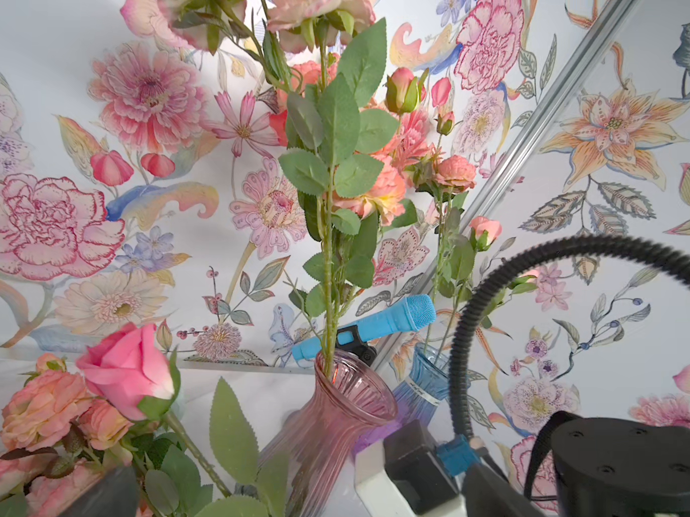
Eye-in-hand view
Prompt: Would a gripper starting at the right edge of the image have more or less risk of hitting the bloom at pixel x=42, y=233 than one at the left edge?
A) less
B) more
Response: A

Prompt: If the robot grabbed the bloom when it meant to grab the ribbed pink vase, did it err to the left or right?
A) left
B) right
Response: A

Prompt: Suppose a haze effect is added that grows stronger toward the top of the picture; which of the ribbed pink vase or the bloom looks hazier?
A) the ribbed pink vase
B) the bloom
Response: B

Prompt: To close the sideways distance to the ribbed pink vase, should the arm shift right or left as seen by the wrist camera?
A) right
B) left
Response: A

